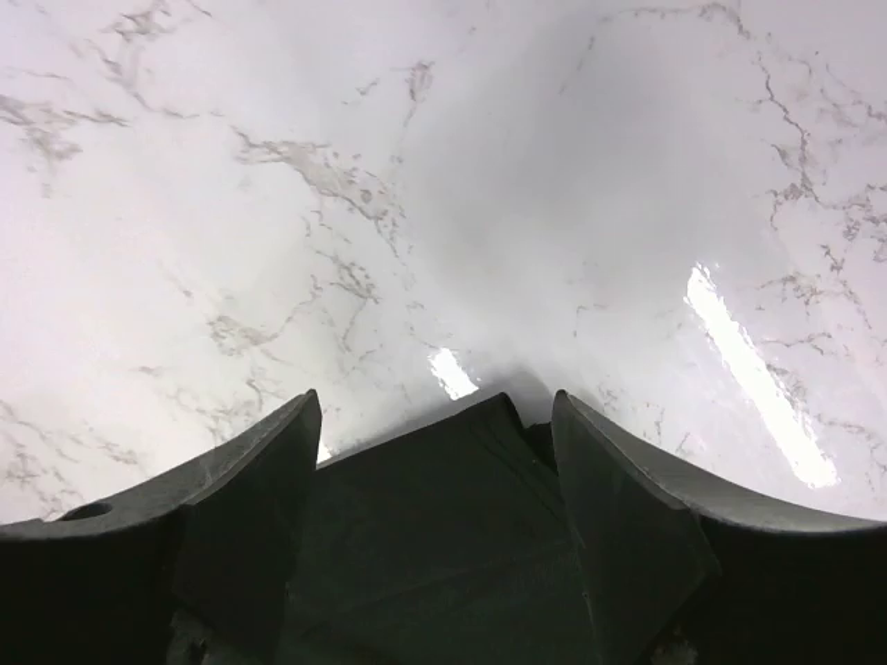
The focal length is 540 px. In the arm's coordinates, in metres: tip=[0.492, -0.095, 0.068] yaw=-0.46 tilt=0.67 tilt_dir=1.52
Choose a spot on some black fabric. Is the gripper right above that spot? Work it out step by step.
Black fabric: pixel (438, 560)
Spot straight below the gripper: (480, 354)
Error right in the picture ≈ -0.017 m
Error up in the picture ≈ -0.092 m
Picture right, in the arm's axes = (cos(yaw), sin(yaw)) = (cos(-0.46), sin(-0.46)) = (0.896, -0.444)
Picture up, in the arm's axes = (-sin(yaw), cos(yaw)) = (0.444, 0.896)
Move = error right × picture right + error up × picture up = -0.017 × (0.896, -0.444) + (-0.092) × (0.444, 0.896) = (-0.056, -0.075) m
New position = tip + move = (0.492, -0.095) + (-0.056, -0.075) = (0.436, -0.170) m
Length of the move = √((-0.056)² + (-0.075)²) = 0.094 m
Lined up (within 0.02 m)? 0.094 ≥ 0.02, so no
